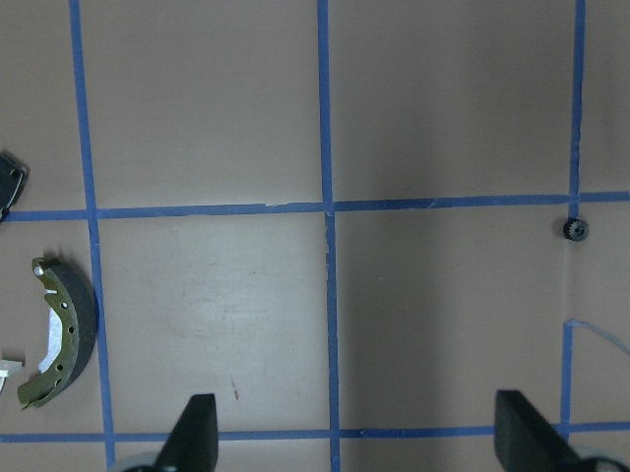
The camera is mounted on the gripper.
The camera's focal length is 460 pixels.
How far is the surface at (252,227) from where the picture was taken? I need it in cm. 47.0
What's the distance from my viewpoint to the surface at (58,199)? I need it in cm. 46.9
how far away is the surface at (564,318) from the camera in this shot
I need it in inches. 19.1
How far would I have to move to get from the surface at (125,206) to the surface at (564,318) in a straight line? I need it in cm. 47.1
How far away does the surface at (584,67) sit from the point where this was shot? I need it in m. 0.431
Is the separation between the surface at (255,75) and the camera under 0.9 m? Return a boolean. true
